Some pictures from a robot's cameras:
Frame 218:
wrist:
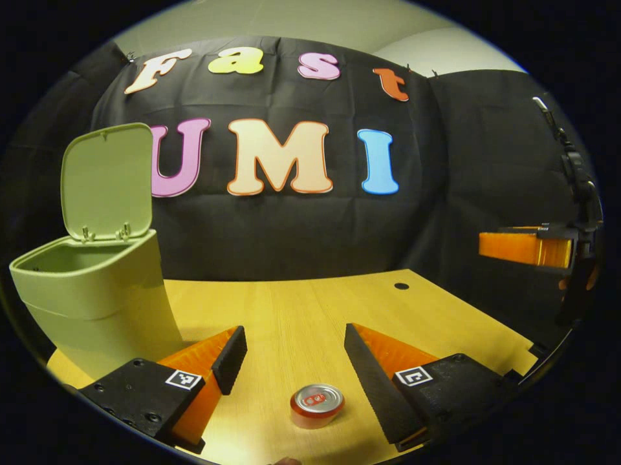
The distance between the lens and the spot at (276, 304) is 54.6cm.
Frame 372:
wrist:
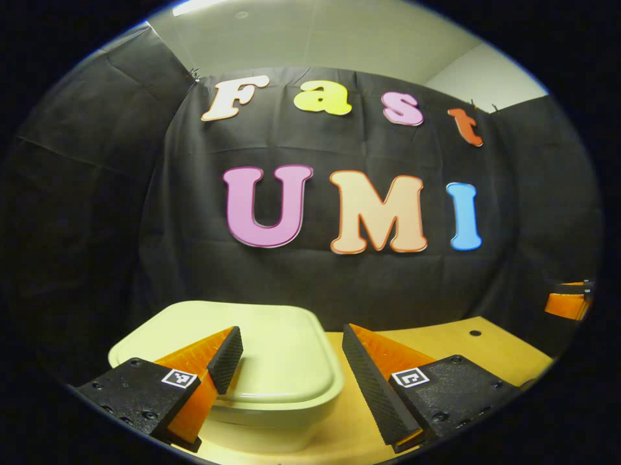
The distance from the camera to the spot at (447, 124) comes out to 64.6cm.
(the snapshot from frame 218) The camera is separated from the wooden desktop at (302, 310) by 52.4cm.
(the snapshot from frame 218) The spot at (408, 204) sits 75.5cm from the camera.
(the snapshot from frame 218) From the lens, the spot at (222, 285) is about 63.6cm away.
